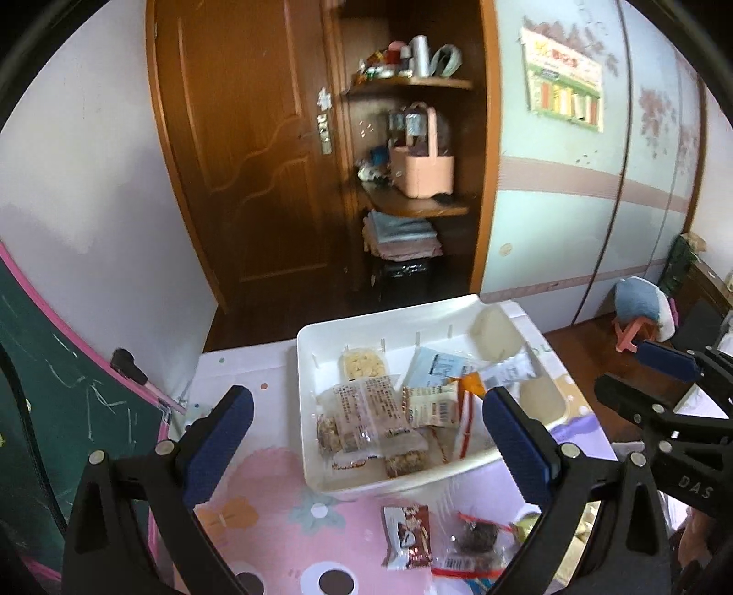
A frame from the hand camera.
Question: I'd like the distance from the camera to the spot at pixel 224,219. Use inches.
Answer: It's 50.0 inches away.

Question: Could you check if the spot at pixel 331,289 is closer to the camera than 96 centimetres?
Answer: No.

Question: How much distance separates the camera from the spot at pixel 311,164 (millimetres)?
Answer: Roughly 1179 millimetres.

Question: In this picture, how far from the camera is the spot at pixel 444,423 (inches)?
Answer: The camera is 12.3 inches from the spot at pixel 444,423.

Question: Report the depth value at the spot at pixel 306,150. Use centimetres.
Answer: Approximately 113.3 centimetres.

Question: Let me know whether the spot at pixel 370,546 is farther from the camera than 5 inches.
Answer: Yes.

